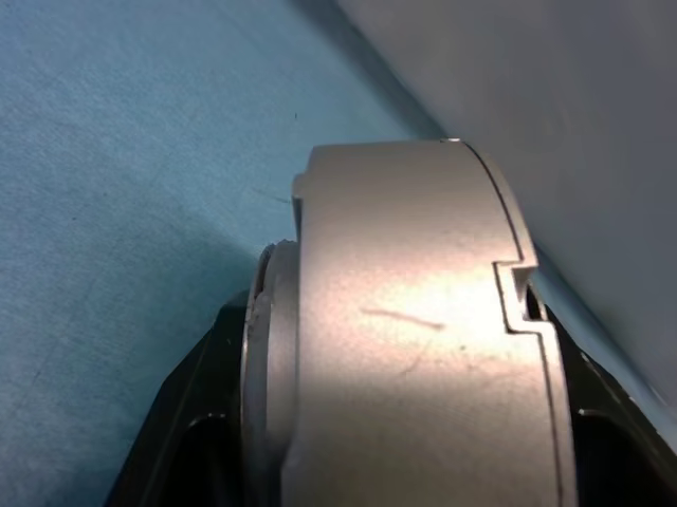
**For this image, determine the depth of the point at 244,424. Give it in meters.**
0.063

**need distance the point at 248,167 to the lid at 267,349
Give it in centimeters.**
11.1

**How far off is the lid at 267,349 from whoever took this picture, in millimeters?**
64

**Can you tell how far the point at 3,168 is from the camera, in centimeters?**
9.6

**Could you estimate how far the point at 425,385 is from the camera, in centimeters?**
5.7

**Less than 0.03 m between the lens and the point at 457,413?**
No.

